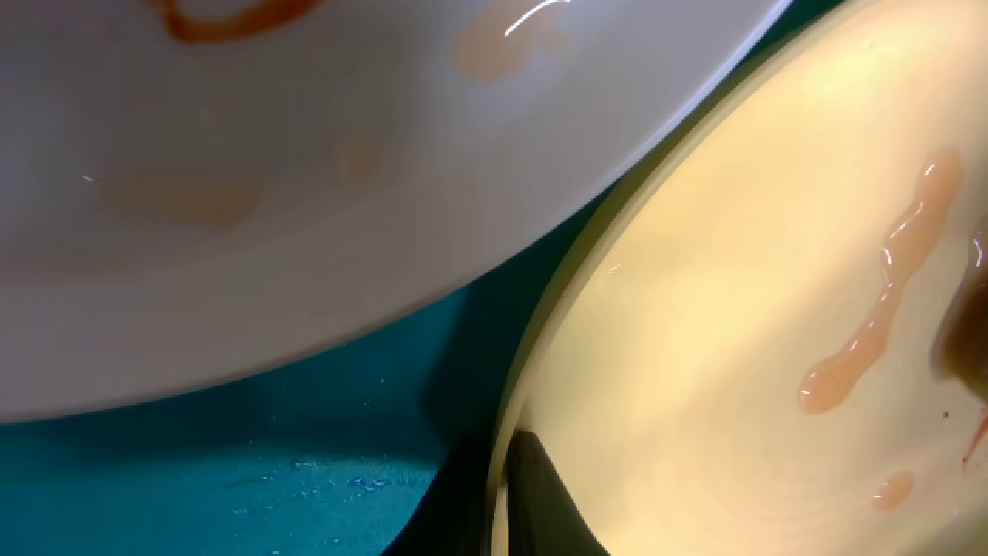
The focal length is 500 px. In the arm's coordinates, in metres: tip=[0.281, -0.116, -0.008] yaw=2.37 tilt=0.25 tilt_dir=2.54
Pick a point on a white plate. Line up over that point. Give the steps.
White plate: pixel (721, 292)
Going straight down, the gripper lands at: (491, 457)
Gap right in the image ≈ 0.042 m
Gap up in the image ≈ 0.031 m
Image right, in the arm's axes = (cos(yaw), sin(yaw)) = (cos(2.37), sin(2.37)) = (-0.717, 0.697)
Image up, in the arm's axes = (-sin(yaw), cos(yaw)) = (-0.697, -0.717)
Move = gap right * image right + gap up * image up = 0.042 * (-0.717, 0.697) + 0.031 * (-0.697, -0.717) = (-0.052, 0.007) m
Target = tip + move = (0.281, -0.116) + (-0.052, 0.007) = (0.229, -0.109) m
Distance to move = sqrt((-0.052)^2 + 0.007^2) = 0.052 m
Already lined up (within 0.02 m)? 0.052 >= 0.02, so no
